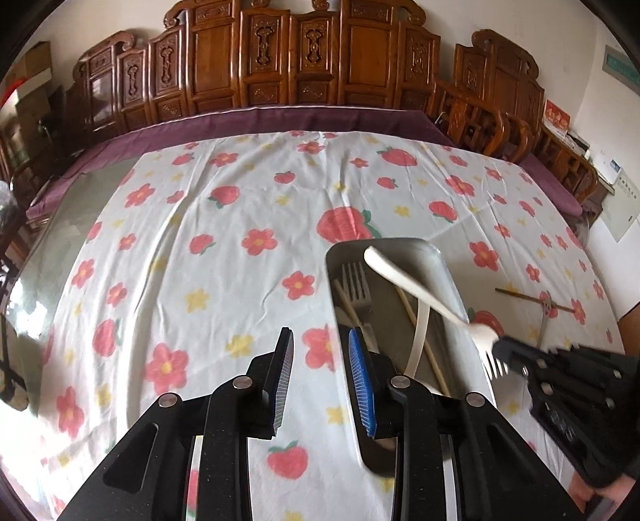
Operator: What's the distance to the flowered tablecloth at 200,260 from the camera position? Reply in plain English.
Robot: Measured from the camera, the flowered tablecloth at 200,260 is 288 mm away.
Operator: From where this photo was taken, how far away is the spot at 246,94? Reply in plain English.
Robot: Measured from the camera, the spot at 246,94 is 936 mm away.
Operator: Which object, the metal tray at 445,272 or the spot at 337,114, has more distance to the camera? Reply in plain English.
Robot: For the metal tray at 445,272 versus the spot at 337,114, the deeper object is the spot at 337,114.
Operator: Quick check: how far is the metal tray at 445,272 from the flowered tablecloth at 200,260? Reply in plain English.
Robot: The metal tray at 445,272 and the flowered tablecloth at 200,260 are 280 mm apart.
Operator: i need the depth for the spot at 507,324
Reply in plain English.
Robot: Measured from the camera, the spot at 507,324 is 248 mm away.
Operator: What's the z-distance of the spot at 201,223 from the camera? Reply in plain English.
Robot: The range from the camera to the spot at 201,223 is 327 mm.
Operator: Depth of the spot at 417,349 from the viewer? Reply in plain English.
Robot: From the viewpoint of this photo, the spot at 417,349 is 206 mm away.
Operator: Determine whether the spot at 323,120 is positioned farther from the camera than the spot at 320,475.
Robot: yep
